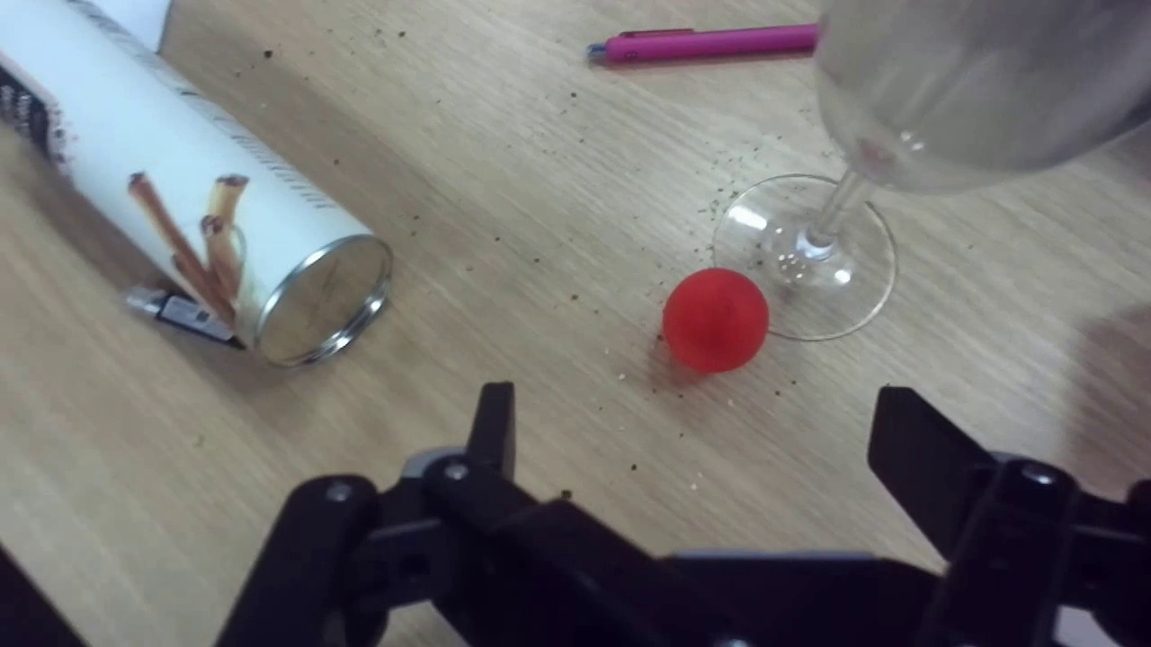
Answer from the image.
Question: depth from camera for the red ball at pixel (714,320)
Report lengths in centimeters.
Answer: Approximately 25.8 cm

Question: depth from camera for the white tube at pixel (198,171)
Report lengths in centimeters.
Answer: Approximately 26.8 cm

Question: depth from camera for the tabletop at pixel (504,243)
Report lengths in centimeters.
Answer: Approximately 31.8 cm

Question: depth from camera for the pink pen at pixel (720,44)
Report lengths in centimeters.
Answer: Approximately 33.3 cm

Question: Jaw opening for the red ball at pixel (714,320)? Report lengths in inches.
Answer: Approximately 1.6 in

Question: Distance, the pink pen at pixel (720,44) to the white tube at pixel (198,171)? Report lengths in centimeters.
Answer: Approximately 24.8 cm

